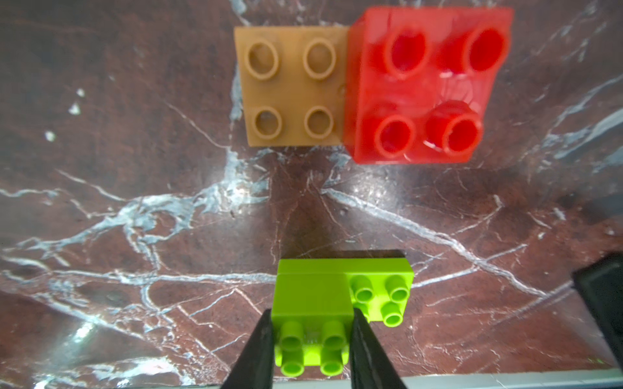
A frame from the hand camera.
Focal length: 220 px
How far does the camera sit from the red brick located at column 421, row 84? Tell me briefly.
Looks like 1.9 inches.

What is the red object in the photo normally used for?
It is normally used for snapping together with similar pieces to build things in play.

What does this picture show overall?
Black gripper fingers are at green toy bricks on a dark, white-veined marbled surface, with a tan brick and a red brick side by side nearby.

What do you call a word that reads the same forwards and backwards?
A palindrome

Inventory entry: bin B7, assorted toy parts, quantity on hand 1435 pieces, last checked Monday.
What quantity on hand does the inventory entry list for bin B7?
The entry lists 1435 pieces on hand.

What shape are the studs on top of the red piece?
The studs are round, like short hollow cylinders.

